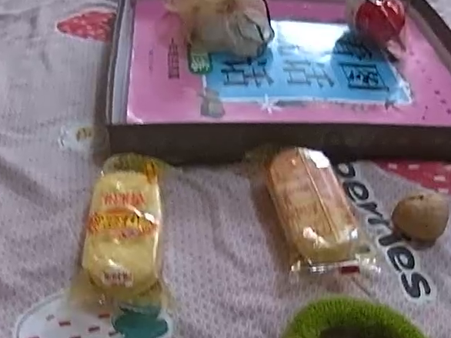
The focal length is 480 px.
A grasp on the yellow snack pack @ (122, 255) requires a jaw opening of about four centimetres.
